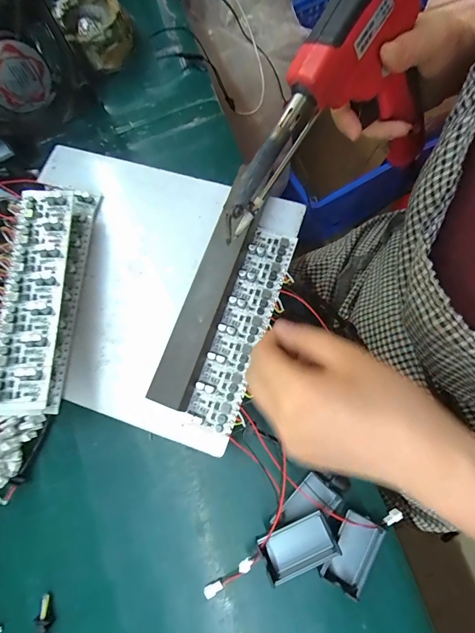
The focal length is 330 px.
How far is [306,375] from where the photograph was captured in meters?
0.17

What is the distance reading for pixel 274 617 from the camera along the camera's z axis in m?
0.23

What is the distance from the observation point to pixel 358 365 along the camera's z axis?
0.18 meters

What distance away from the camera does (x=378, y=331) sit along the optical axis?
33.6 cm

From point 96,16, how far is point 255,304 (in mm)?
418

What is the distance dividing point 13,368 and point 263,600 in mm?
247

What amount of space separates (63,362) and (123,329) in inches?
2.07

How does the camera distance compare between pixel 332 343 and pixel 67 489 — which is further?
pixel 67 489

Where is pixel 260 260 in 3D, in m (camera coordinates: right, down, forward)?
(0.020, -0.047, 0.277)

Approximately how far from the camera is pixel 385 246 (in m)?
0.41

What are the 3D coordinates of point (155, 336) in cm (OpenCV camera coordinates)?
(-7.0, 1.8, 28.6)

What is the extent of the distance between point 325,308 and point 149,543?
0.31m

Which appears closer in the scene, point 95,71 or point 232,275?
point 232,275

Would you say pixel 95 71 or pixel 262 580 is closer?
pixel 262 580

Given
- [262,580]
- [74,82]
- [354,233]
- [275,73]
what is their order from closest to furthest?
[262,580] < [74,82] < [354,233] < [275,73]

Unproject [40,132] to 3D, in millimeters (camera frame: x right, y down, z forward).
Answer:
(-216, -202, 374)

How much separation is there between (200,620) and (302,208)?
336 mm

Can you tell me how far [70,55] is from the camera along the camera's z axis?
0.36 m

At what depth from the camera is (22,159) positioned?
371mm

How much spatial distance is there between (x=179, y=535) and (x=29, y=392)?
0.523 feet

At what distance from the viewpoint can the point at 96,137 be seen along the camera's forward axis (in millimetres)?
376

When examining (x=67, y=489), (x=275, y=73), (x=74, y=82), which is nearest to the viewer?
(x=67, y=489)

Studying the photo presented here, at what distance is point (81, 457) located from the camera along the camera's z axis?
0.28m
